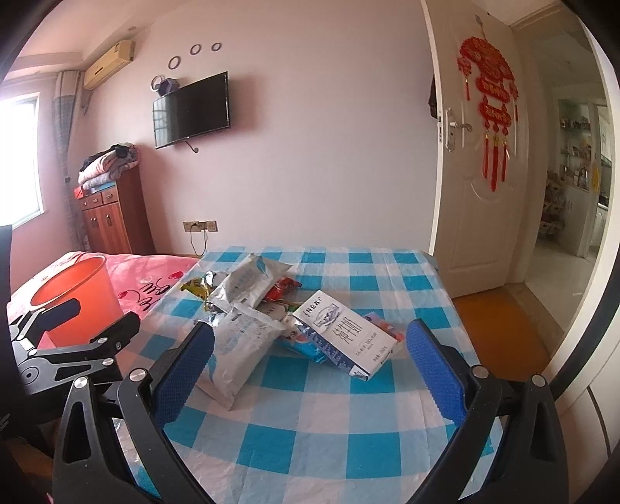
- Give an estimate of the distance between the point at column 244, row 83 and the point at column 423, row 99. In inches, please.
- About 46.2 inches
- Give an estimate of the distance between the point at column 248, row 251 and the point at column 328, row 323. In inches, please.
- About 16.1 inches
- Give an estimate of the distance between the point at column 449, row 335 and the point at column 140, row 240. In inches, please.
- About 92.2 inches
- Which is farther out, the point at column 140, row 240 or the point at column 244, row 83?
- The point at column 140, row 240
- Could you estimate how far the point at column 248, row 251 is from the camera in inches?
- About 25.1 inches
